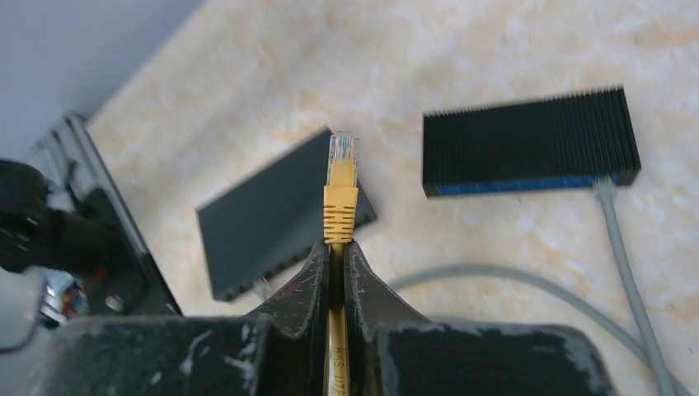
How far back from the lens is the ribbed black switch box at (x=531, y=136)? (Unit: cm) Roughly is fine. 25 cm.
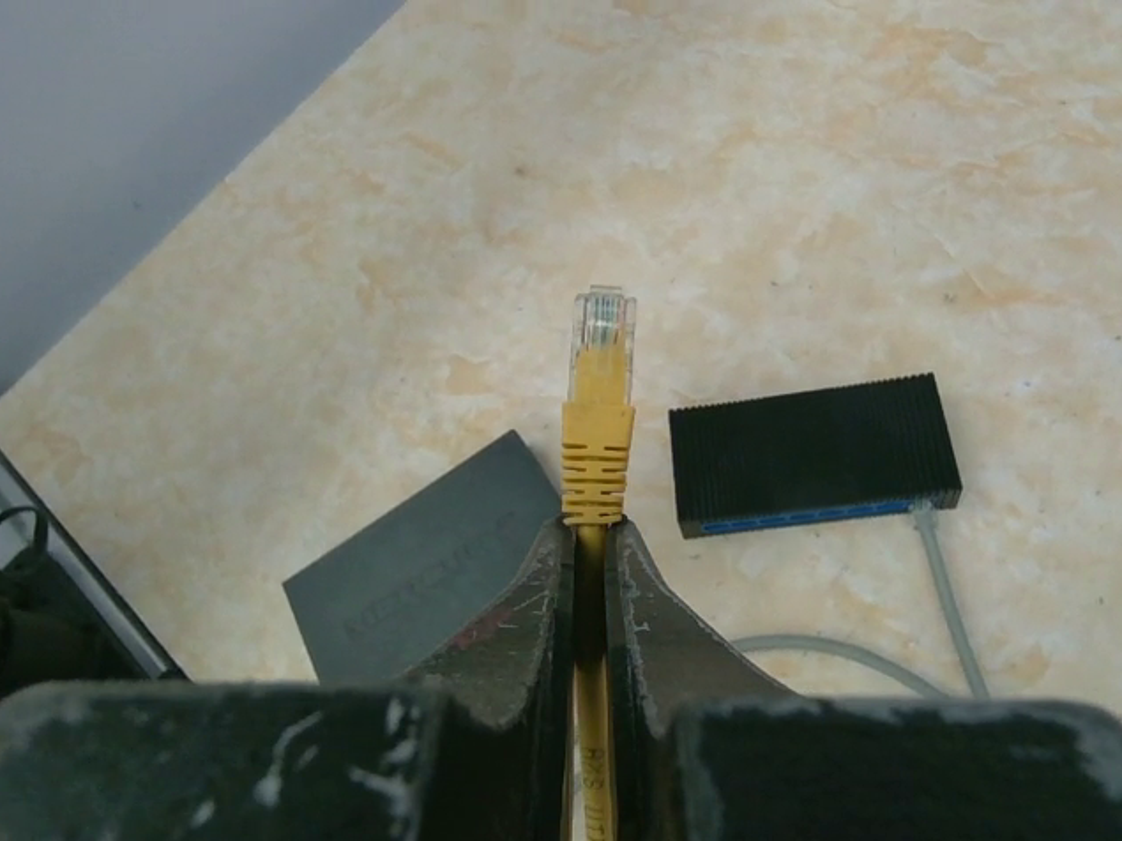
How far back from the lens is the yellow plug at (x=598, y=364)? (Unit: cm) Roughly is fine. 14 cm.
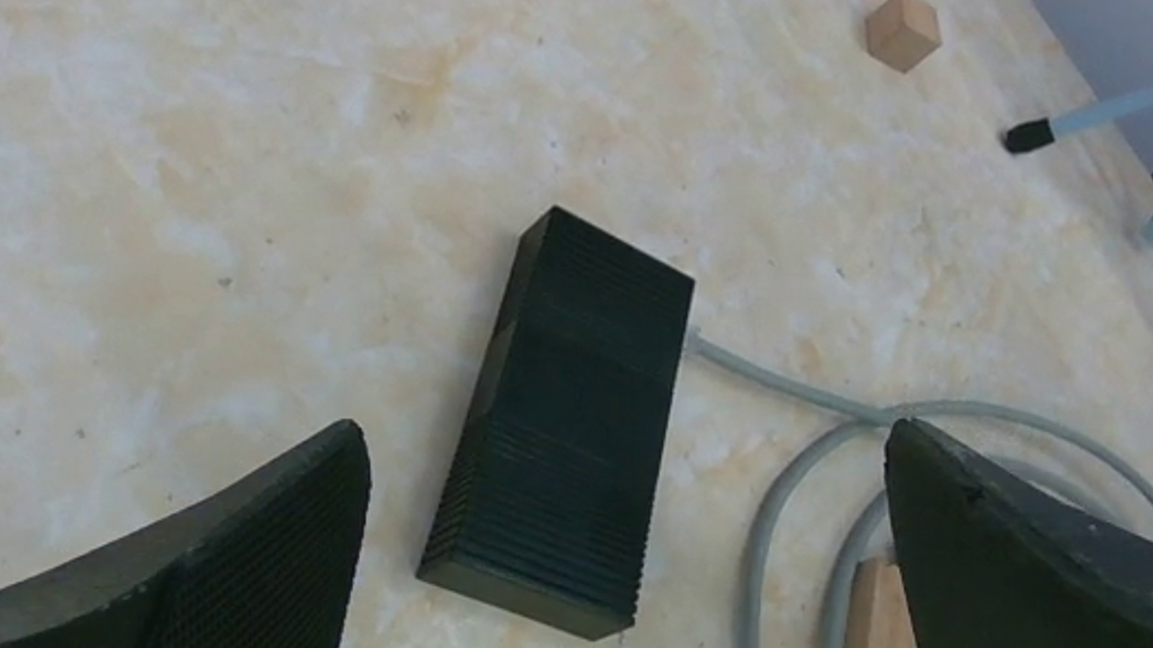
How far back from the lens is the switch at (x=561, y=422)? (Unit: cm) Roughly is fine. 32 cm.
